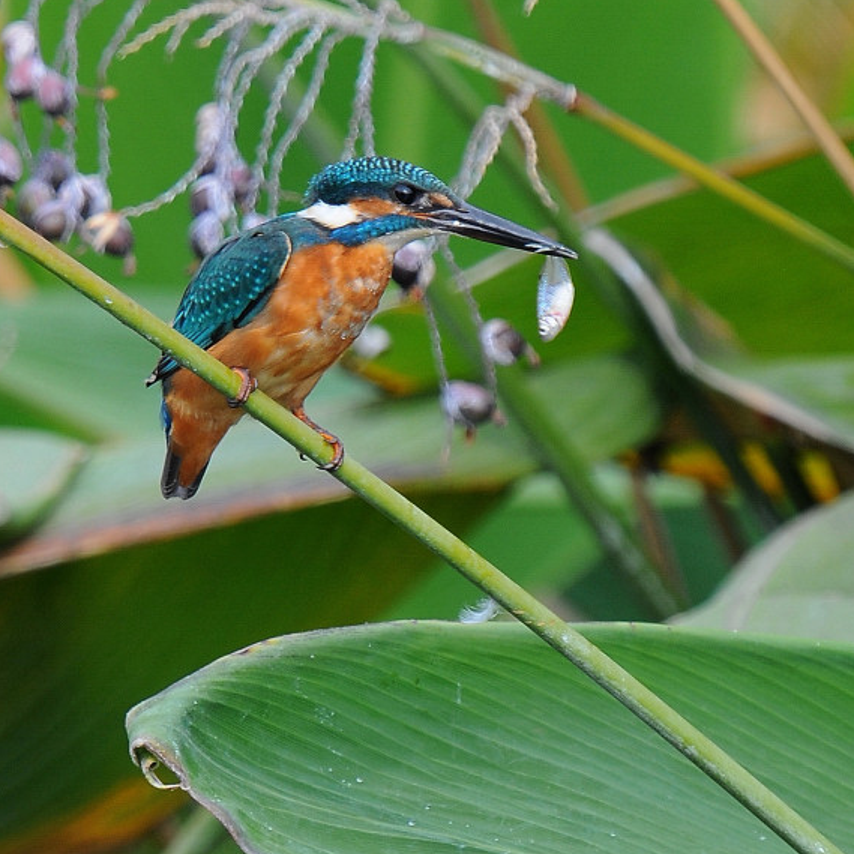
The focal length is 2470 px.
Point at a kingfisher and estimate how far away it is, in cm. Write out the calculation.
Position in the image: (303, 296)
Endpoints: (164, 419), (437, 177)
Size in pixels = √((437 - 164)² + (419 - 177)²) = 365 px
Real size ≈ 8.8 cm
Depth = focal length · real size / size in pixels = 2470 · 8.8 / 365 = 59.6 cm
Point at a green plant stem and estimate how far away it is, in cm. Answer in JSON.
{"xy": [655, 149], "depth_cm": 80.4}
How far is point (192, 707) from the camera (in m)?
0.623
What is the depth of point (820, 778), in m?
0.730
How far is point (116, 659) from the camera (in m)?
1.013
